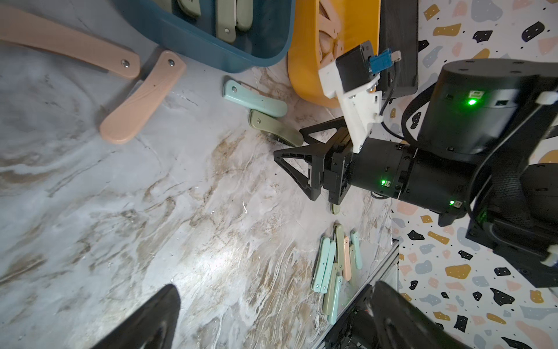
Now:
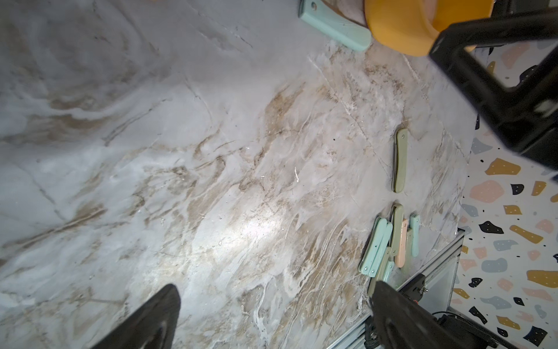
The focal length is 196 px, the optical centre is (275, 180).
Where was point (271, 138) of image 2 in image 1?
[219, 177]
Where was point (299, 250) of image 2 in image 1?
[252, 277]
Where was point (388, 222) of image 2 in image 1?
[331, 240]
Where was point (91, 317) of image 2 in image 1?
out of view
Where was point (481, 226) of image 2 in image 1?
[409, 235]
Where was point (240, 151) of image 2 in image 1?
[189, 191]
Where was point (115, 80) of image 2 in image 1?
[64, 137]
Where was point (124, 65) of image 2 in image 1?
[74, 124]
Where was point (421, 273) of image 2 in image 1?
[368, 283]
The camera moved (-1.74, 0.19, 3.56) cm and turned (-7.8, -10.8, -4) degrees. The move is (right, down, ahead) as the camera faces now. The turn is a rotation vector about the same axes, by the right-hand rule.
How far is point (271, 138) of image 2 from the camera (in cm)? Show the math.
Match in image 1: (219, 177)
Lens distortion: small
Corrected for the turn = (219, 177) rotated by (7.8, 10.8, 4) degrees = (258, 148)
Parallax in x = 258 - 271 = -13 px
Pixels from centre = 258 - 275 = -17 px
Depth = (focal length * move right - pixels from centre * move ahead) / parallax = (196 * (-1.74) - (-17) * 3.56) / (-13) = (-341.04 - (-60.52)) / (-13) = -280.52 / (-13) = 21.6 cm
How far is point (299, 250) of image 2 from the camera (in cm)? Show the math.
Match in image 1: (252, 277)
Lens distortion: small, but non-square pixels can throw off triangulation
Estimated depth ≈ 25.9 cm
